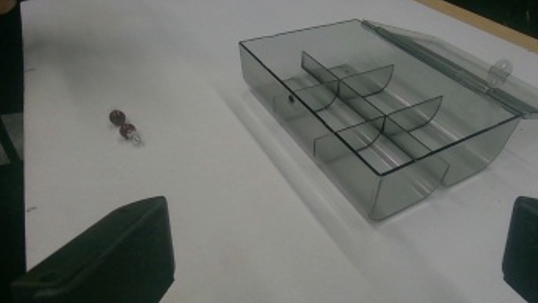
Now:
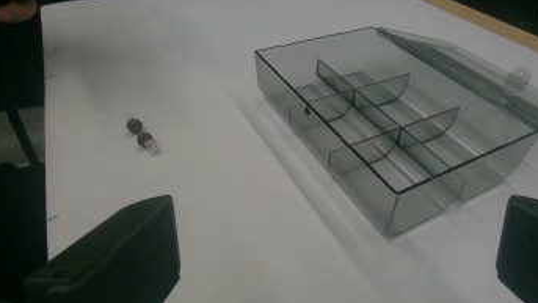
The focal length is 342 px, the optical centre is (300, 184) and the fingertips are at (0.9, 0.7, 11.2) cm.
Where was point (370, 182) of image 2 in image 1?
[356, 168]
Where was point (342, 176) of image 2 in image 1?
[328, 164]
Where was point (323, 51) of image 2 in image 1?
[308, 42]
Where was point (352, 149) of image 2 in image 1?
[337, 136]
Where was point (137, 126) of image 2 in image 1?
[120, 118]
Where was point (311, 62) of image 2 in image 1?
[296, 54]
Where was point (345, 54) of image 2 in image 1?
[330, 46]
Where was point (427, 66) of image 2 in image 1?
[411, 57]
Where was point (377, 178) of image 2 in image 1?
[361, 161]
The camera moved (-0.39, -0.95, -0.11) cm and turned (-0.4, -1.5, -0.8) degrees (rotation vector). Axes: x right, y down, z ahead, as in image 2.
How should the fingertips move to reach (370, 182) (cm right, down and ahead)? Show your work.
Match in image 1: (356, 168)
Lens distortion: small
Without the rotation = (356, 168) rotated by (0.4, 1.5, 0.8) degrees = (365, 166)
Parallax in y = 166 − 182 = -16 px
Pixels from centre = 166 − 184 = -18 px
Depth = (focal length × move down − pixels from centre × move ahead) ÷ parallax = (342 × (-0.95) − (-18) × (-0.11)) ÷ (-16) = (-324.9 − 1.98) ÷ (-16) = -326.88 ÷ (-16) = 20.4 cm
Right of the camera = (x − centre x) × depth ÷ focal length = (370 − 300) × 20.4 ÷ 342 = 4.2 cm
Down from the camera = (y − centre y) × depth ÷ focal length = (182 − 184) × 20.4 ÷ 342 = -0.1 cm
From the fingertips = (right, down, depth) − fingertips = (4.2, -0.1, 20.4) − (0.9, 0.7, 11.2) = (3.3, -0.8, 9.2) cm
Is that point where the fingertips would close? no
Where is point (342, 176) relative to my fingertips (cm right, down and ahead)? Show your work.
Match in image 1: (328, 164)
Lens distortion: small
Without the rotation = (328, 164) rotated by (0.4, 1.5, 0.8) degrees = (337, 162)
Parallax in y = 162 − 176 = -14 px
Pixels from centre = 162 − 184 = -22 px
Depth = (focal length × move down − pixels from centre × move ahead) ÷ parallax = (342 × (-0.95) − (-22) × (-0.11)) ÷ (-14) = (-324.9 − 2.42) ÷ (-14) = -327.32 ÷ (-14) = 23.4 cm
Right of the camera = (x − centre x) × depth ÷ focal length = (342 − 300) × 23.4 ÷ 342 = 2.9 cm
Down from the camera = (y − centre y) × depth ÷ focal length = (176 − 184) × 23.4 ÷ 342 = -0.5 cm
From the fingertips = (right, down, depth) − fingertips = (2.9, -0.5, 23.4) − (0.9, 0.7, 11.2) = (2.0, -1.2, 12.2) cm
Is that point where the fingertips would close? no
